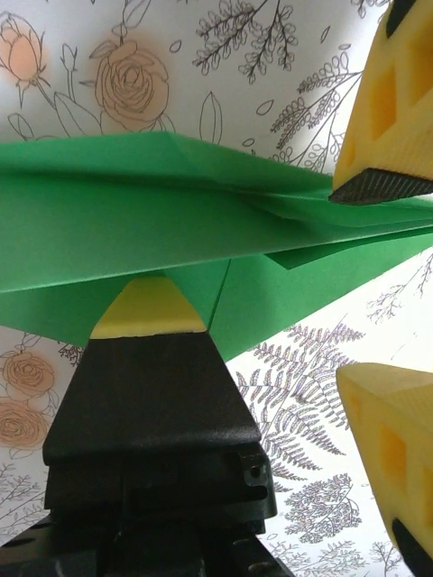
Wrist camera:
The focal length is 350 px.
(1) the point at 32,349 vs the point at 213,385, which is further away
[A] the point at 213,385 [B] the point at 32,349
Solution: B
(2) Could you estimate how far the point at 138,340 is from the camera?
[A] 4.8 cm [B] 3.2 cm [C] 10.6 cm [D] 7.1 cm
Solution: C
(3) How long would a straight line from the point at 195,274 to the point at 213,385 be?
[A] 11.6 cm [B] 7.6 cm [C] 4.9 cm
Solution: C
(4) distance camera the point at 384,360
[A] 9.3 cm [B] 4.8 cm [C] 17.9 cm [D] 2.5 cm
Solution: C
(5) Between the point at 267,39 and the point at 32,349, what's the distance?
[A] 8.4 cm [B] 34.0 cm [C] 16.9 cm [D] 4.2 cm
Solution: C
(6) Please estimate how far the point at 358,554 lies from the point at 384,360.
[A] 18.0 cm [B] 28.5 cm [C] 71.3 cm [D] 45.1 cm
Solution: A
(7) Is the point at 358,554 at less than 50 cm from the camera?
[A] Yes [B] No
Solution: A
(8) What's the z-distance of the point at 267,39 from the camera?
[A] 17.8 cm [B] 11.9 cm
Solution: B
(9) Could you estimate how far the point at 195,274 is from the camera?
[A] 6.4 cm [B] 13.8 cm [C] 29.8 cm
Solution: B
